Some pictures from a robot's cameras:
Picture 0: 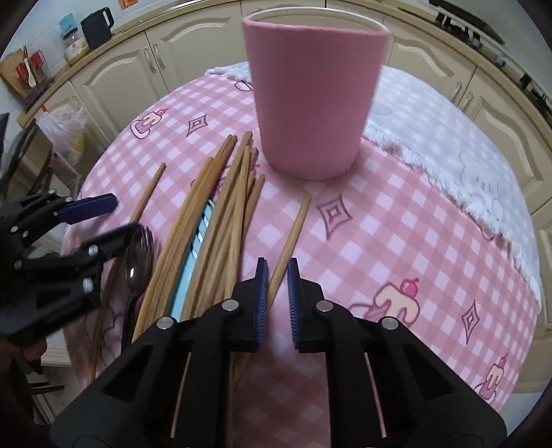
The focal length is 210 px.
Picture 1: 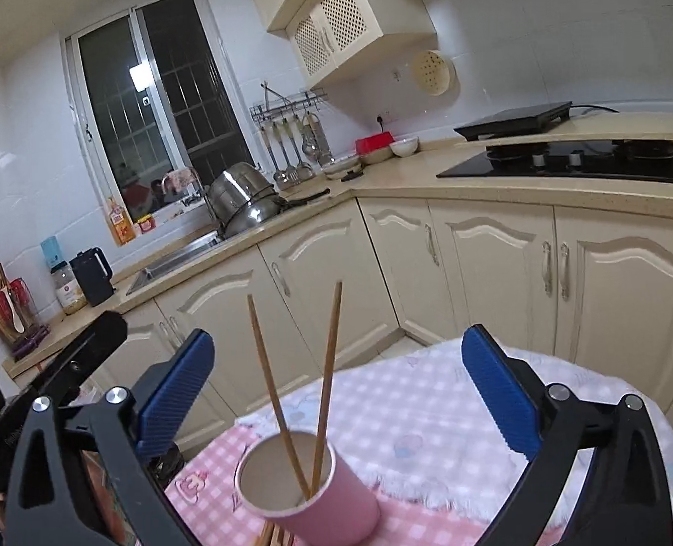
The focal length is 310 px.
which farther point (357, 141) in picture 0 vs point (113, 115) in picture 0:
Point (113, 115) in picture 0
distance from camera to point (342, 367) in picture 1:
136.9 cm
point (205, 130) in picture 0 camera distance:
18.8 cm
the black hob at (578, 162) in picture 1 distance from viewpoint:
48.4 cm
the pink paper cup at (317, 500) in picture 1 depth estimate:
15.8 cm
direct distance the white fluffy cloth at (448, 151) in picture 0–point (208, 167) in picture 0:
23.8 cm
